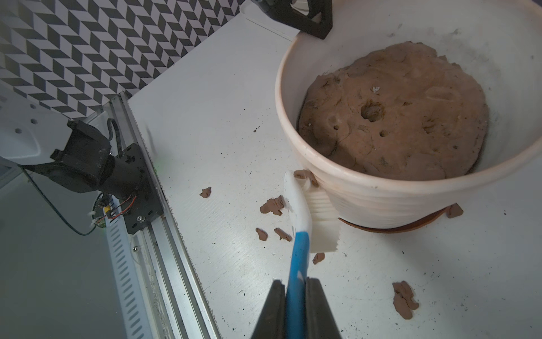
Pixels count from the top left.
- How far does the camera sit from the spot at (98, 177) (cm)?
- 29.8 centimeters
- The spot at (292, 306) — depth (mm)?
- 72 millimeters
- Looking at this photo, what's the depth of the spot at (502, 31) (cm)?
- 15.5 centimeters
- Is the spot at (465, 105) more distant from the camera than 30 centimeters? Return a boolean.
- false
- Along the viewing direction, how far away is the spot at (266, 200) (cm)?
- 31.1 centimeters
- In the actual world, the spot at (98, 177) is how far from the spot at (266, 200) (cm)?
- 26.8 centimeters
